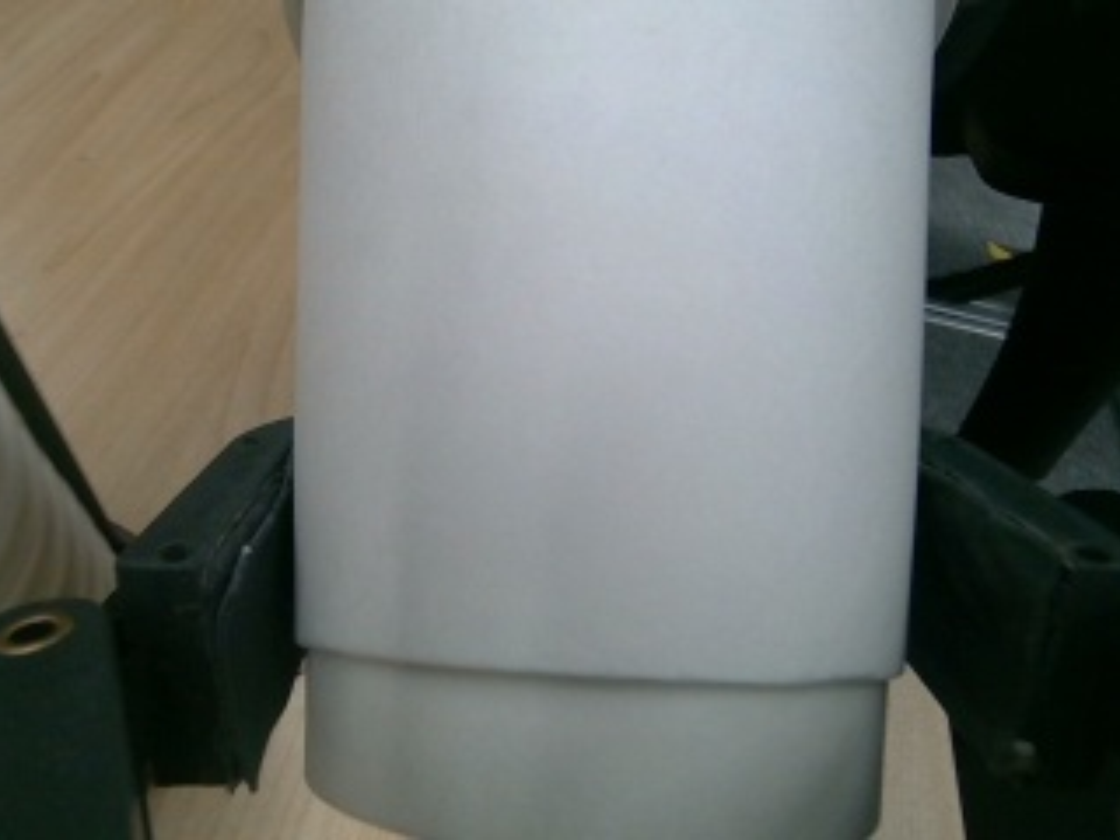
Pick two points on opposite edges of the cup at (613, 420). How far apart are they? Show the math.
True size: about 6.1 cm
Edges: (299, 420), (918, 420)
Size in the image = 918 - 299 = 619 px
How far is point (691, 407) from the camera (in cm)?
6.4
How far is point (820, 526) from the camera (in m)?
0.07
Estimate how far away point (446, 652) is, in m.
0.07
